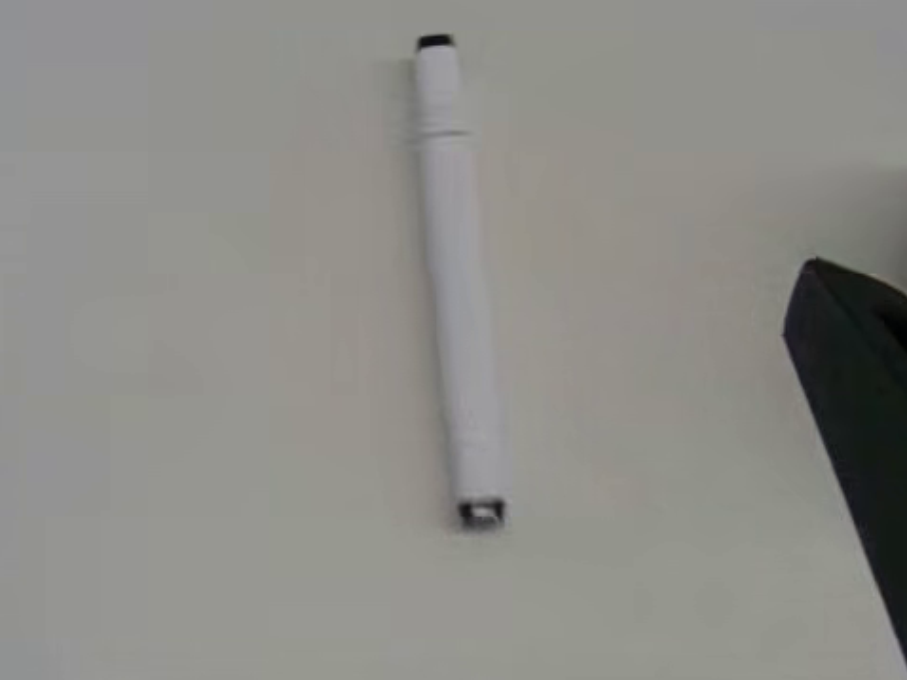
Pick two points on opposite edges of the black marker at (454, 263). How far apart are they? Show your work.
True span ~ 15.3 cm
Endpoints: (431, 34), (482, 528)
Span in the image = sqrt((482 - 431)**2 + (528 - 34)**2) = 497 px
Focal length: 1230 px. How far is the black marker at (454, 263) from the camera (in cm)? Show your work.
Depth = focal length * true span / span in the image = 1230 * 15.3 / 497 = 37.9 cm
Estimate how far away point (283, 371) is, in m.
0.36
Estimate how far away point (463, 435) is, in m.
0.34
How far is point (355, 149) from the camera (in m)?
0.38
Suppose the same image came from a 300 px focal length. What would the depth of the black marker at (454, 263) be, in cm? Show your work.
Depth = focal length * true span / span in the image = 300 * 15.3 / 497 = 9.2 cm
